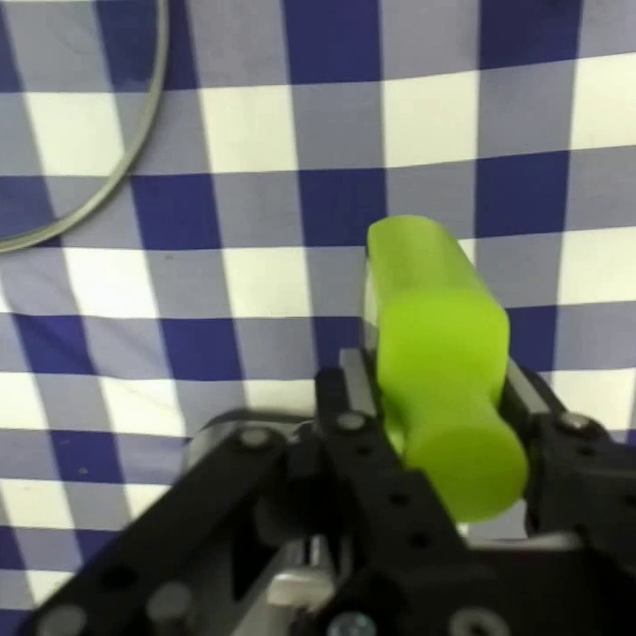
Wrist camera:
Question: 0.06 meters wide hole, the bottle pass or not
Answer yes or no.
Answer: yes

